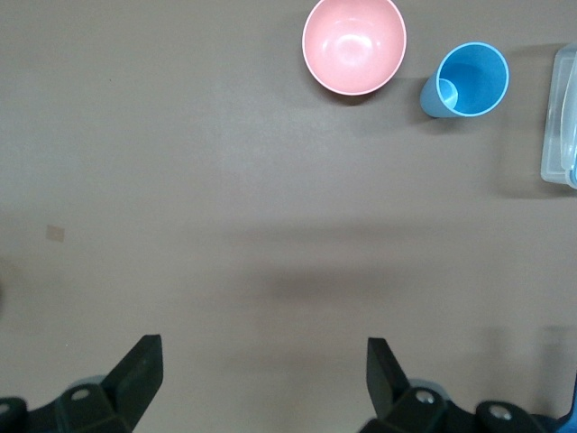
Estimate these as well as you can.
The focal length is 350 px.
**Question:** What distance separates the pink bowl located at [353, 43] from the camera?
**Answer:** 49.2 cm

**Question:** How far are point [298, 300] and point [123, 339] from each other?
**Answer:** 30.7 cm

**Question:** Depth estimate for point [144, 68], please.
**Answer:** 52.1 cm

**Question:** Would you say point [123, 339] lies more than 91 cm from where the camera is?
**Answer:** no

